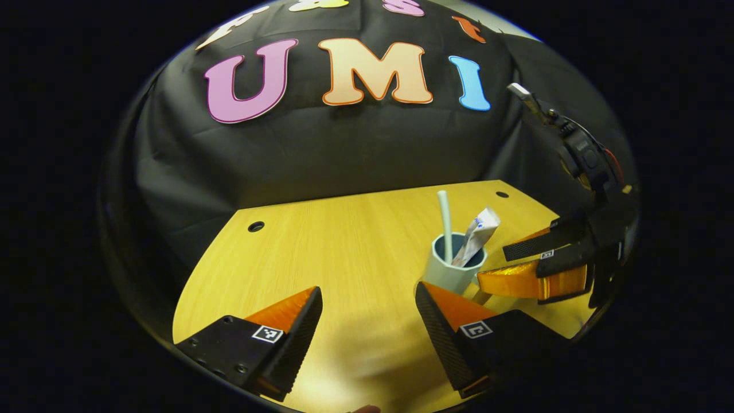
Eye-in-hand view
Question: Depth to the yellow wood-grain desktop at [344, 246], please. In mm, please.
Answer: The depth is 355 millimetres.

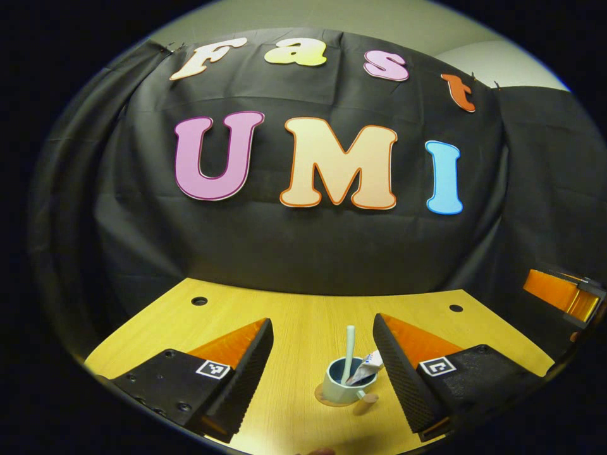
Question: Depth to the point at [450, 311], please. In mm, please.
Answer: The depth is 488 millimetres.

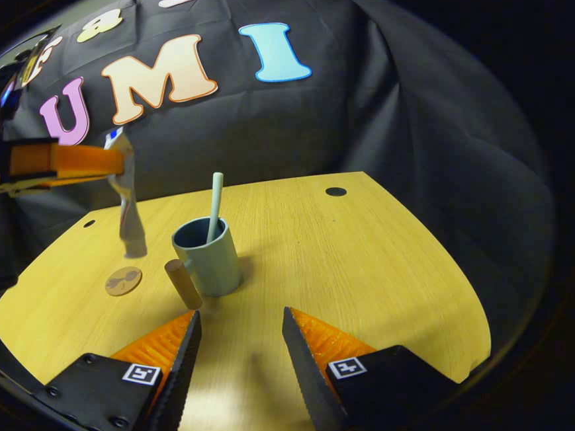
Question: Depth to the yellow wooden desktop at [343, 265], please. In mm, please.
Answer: The depth is 313 millimetres.

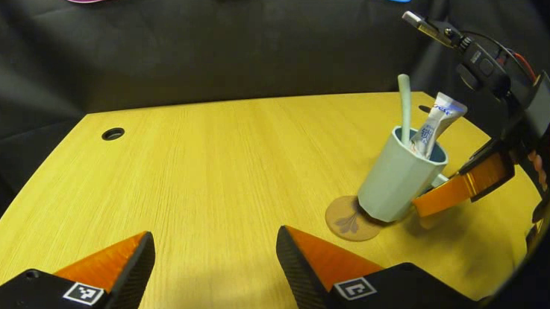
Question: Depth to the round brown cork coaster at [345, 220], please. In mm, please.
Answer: The depth is 282 millimetres.

